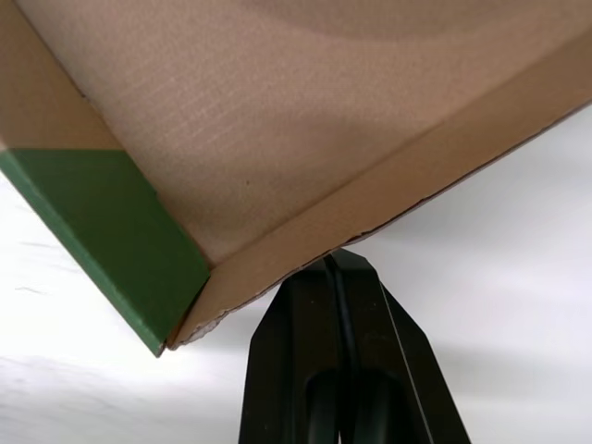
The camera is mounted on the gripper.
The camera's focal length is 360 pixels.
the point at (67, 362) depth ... 4.5 in.
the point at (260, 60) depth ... 4.1 in.
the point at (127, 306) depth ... 2.5 in.
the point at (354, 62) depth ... 4.1 in.
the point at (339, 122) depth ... 4.2 in.
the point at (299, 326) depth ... 2.5 in.
